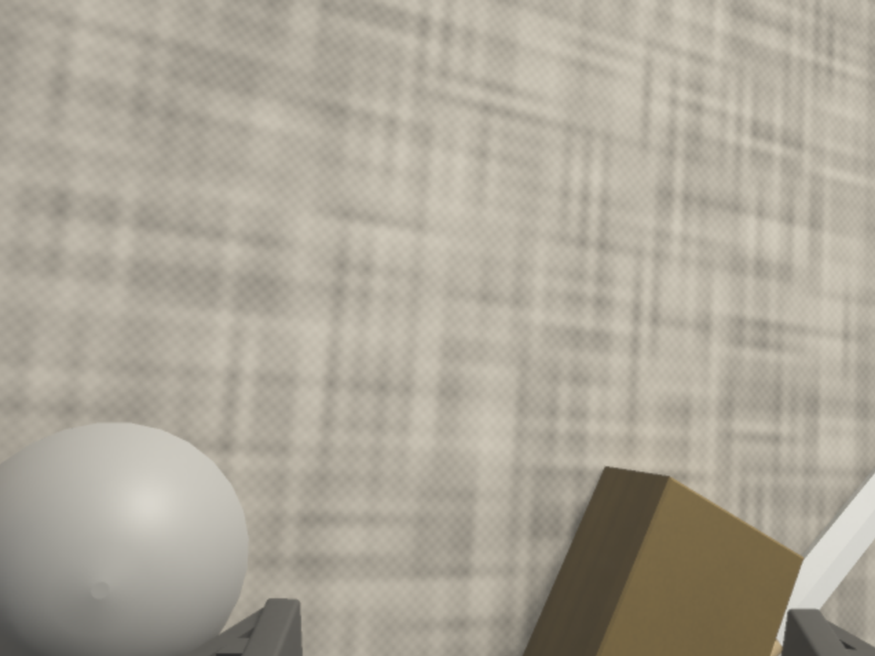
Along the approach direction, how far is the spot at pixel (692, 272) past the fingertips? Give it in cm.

about 8.2 cm

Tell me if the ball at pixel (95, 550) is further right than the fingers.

no

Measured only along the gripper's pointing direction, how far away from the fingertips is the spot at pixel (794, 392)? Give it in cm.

about 8.4 cm

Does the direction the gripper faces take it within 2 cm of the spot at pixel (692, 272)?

no

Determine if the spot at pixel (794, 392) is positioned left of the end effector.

no

